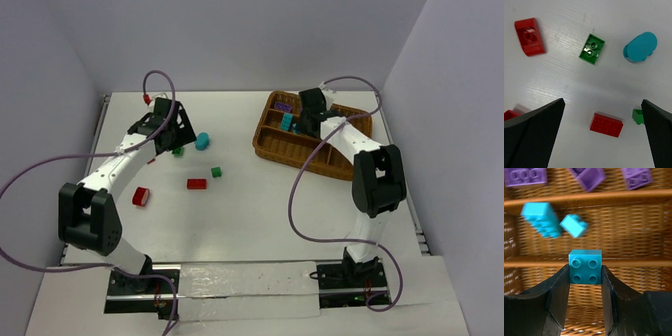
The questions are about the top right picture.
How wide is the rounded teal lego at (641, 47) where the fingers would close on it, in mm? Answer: 40 mm
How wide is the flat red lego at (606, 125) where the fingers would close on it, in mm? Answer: 35 mm
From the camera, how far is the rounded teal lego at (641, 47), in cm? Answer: 25 cm
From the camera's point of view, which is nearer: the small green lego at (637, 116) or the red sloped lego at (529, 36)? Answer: the red sloped lego
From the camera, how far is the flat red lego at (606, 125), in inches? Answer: 11 in
